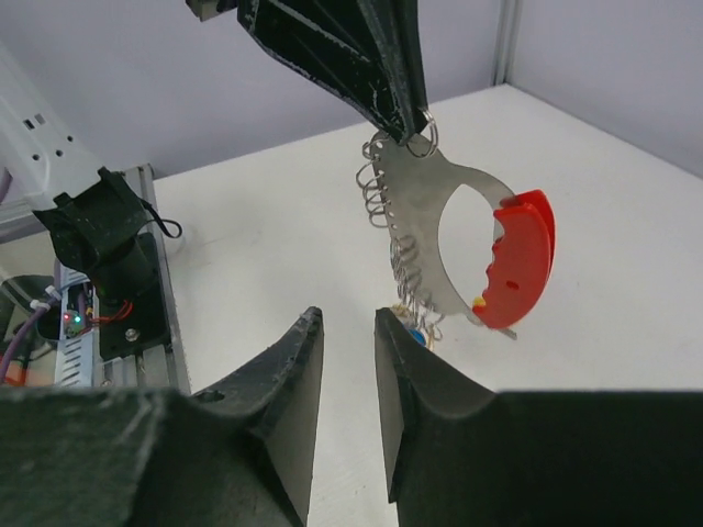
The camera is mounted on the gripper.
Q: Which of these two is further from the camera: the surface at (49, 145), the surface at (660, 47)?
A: the surface at (660, 47)
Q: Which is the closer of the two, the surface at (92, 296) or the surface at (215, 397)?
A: the surface at (215, 397)
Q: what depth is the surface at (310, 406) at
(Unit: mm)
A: 104 millimetres
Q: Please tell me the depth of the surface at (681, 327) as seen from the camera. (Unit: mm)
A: 411 millimetres
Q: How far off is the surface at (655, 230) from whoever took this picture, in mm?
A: 516 millimetres
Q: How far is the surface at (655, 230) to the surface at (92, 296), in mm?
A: 683 millimetres
